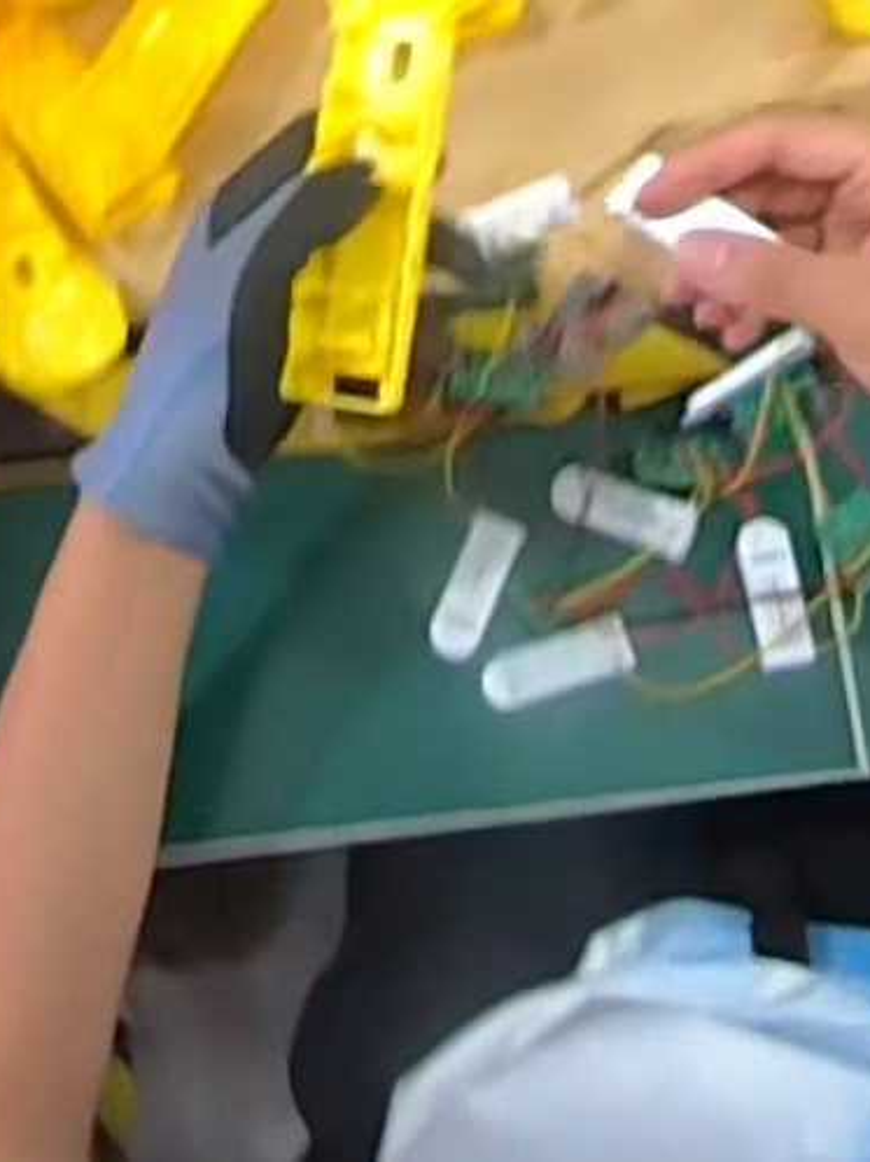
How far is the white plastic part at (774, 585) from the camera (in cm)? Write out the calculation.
Opposite edges: (756, 517), (792, 670)
Physical size ≈ 6.2 cm
Size in pixels = sqrt((792 - 756)^2 + (670 - 517)^2) = 157 px
Focal length ≈ 1420 px
Distance = focal length * physical size / size in pixels = 1420 * 6.2 / 157 = 56.1 cm
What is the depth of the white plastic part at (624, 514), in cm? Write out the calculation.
Opposite edges: (550, 486), (695, 538)
Physical size ≈ 6.1 cm
Size in pixels = sqrt((695 - 550)^2 + (538 - 486)^2) = 154 px
Distance = focal length * physical size / size in pixels = 1420 * 6.1 / 154 = 56.2 cm
